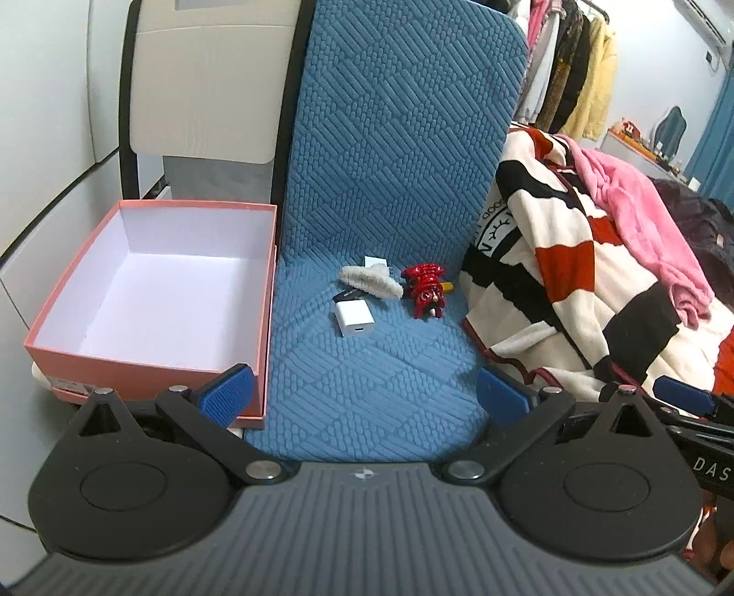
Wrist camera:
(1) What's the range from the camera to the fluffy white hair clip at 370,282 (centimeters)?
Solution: 58.5 centimeters
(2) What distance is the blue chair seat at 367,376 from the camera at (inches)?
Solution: 18.9 inches
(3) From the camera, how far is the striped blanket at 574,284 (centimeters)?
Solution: 41.7 centimeters
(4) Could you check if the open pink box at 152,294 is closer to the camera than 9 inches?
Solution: No
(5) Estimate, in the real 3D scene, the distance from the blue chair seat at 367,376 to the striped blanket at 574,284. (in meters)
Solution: 0.320 meters
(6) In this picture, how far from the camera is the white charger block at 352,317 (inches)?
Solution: 20.6 inches
